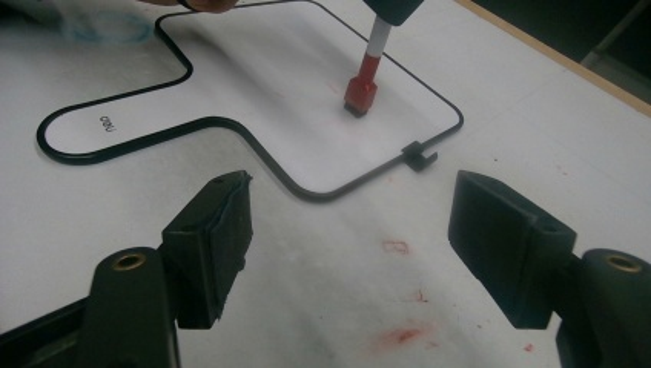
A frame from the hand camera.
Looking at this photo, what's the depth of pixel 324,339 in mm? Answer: The depth of pixel 324,339 is 136 millimeters.
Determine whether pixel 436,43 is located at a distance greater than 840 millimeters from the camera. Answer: No
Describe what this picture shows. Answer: Two dark gripper jaws are spread apart in front of a white surface with red smudges, where a black-edged, paddle-shaped whiteboard lies beneath a red-and-white marker-like object.
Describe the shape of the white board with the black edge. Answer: A rounded rectangle with a handle, like a paddle
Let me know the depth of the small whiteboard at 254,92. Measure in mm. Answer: Along the camera's viewing axis, the small whiteboard at 254,92 is 219 millimeters out.
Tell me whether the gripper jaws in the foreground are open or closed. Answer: The gripper jaws are open.
